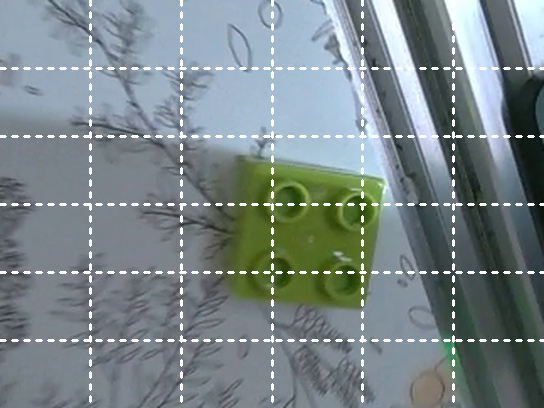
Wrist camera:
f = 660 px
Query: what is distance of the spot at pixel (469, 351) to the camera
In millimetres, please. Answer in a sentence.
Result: The picture puts the spot at pixel (469, 351) at a depth of 187 mm.
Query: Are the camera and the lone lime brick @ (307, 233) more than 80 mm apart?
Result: yes
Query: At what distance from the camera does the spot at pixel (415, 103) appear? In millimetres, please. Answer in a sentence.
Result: From where the picture was taken, the spot at pixel (415, 103) is about 175 mm away.
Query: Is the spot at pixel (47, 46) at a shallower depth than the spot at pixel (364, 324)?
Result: yes
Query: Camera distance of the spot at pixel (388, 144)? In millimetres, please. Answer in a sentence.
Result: The distance from the camera to the spot at pixel (388, 144) is 174 mm.
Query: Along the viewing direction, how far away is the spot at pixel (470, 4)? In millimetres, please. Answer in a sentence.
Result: The estimated depth of the spot at pixel (470, 4) from the camera is 172 mm.
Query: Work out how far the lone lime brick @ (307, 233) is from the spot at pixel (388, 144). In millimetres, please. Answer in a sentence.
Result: Measured in 3D, the distance from the lone lime brick @ (307, 233) to the spot at pixel (388, 144) is 38 mm.
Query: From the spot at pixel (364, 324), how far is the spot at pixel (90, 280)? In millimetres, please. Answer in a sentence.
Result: The segment joining the spot at pixel (364, 324) and the spot at pixel (90, 280) has a length of 73 mm.
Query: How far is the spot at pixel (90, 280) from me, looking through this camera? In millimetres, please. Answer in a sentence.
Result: The camera is separated from the spot at pixel (90, 280) by 161 mm.
